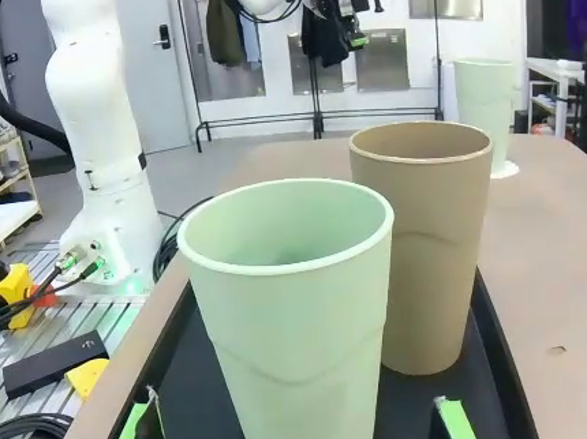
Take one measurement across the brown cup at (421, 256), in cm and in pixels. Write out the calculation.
Actual size ≈ 17.0 cm
Endpoints: (421, 122), (421, 374)
Size in pixels = 374 - 122 = 252 px
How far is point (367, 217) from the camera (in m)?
0.211
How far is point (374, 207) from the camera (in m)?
0.206
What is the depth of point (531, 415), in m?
0.272
